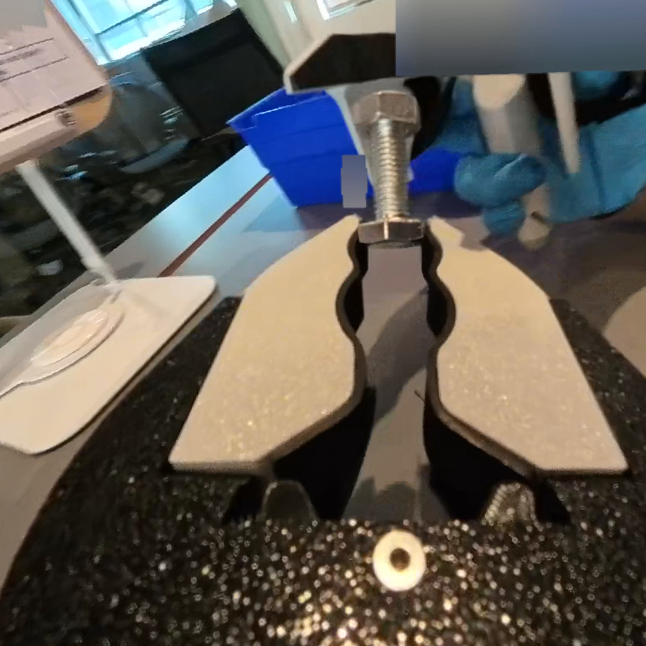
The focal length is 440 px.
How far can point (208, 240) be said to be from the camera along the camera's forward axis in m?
0.492

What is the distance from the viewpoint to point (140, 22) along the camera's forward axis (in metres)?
4.787

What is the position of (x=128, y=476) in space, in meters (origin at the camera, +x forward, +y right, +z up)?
(0.071, -0.026, -0.020)

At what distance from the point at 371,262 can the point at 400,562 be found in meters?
0.273

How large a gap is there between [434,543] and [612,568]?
20mm

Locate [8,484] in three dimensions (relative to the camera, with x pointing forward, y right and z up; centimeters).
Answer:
(31.3, -17.9, -8.9)

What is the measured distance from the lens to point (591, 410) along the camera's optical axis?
6.8 cm

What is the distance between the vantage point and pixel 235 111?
157.4 cm

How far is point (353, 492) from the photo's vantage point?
7.66 inches

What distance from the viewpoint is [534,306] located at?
8.7 centimetres

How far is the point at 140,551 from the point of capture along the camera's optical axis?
0.063 m

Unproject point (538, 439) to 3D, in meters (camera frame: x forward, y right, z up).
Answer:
(0.066, 0.033, -0.017)

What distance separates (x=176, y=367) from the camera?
0.085 metres

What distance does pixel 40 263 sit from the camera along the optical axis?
3066mm
